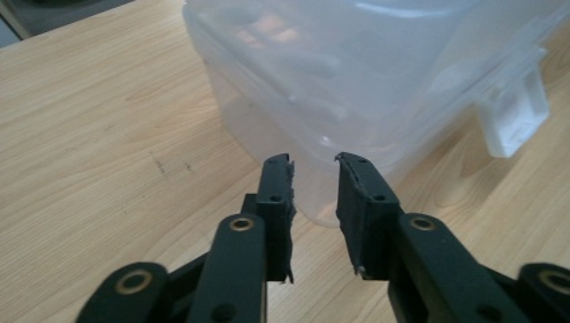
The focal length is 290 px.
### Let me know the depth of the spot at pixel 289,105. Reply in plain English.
I'd say 6.5 inches.

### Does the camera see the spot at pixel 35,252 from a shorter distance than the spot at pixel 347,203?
No

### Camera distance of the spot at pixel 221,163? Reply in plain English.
That's 10.6 inches.

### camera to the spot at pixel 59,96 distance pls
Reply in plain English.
12.4 inches, roughly.

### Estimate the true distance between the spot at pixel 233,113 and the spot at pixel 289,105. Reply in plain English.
Around 4.3 inches.

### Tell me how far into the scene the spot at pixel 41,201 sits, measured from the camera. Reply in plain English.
Approximately 9.7 inches.

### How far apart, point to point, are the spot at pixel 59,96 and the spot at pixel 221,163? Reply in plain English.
I get 8.0 inches.

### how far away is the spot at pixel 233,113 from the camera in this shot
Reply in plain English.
I'd estimate 10.2 inches.

